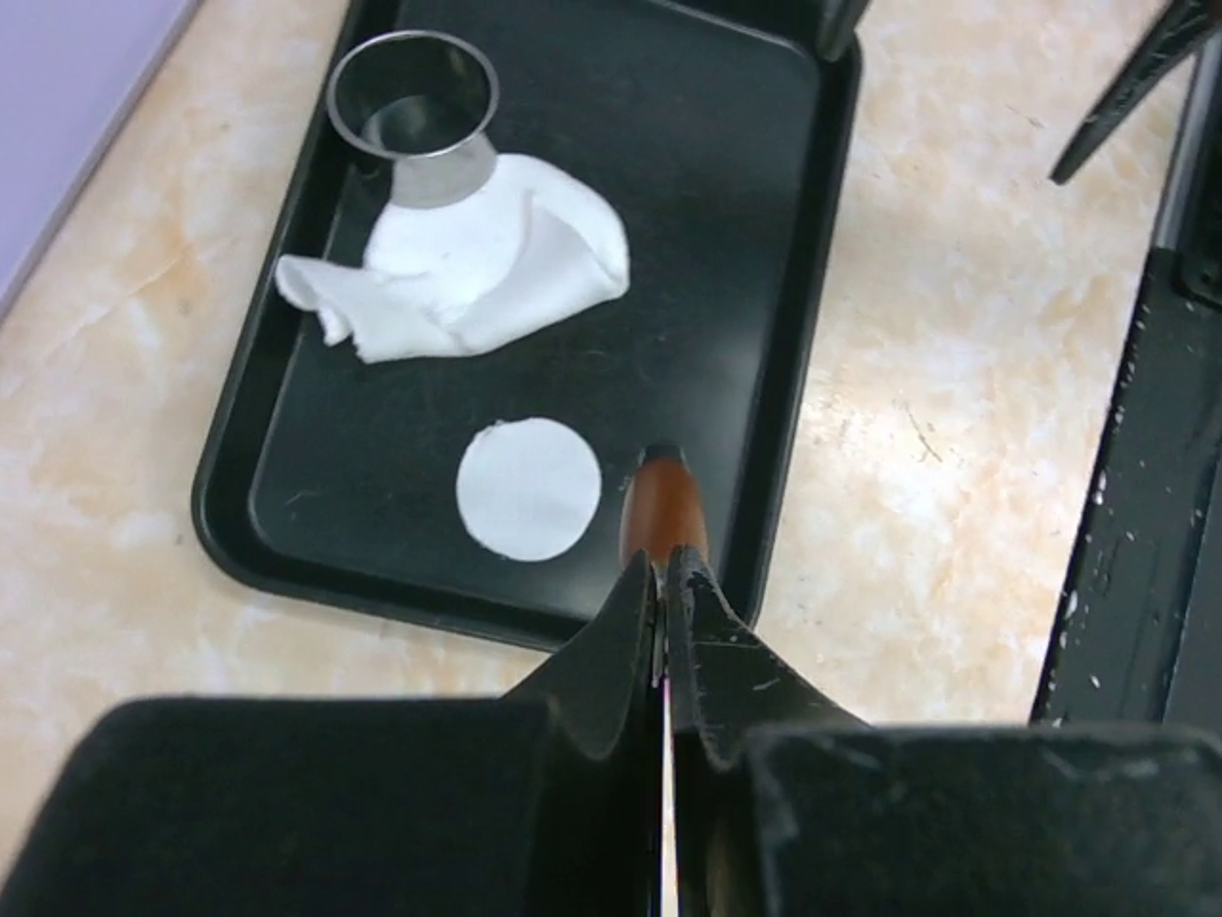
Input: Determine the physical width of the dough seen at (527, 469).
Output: 6.4 centimeters.
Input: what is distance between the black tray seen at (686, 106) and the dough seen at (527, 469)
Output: 20.2 centimeters.
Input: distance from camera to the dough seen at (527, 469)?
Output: 37.4 centimeters.
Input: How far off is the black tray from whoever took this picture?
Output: 41.7 centimeters.
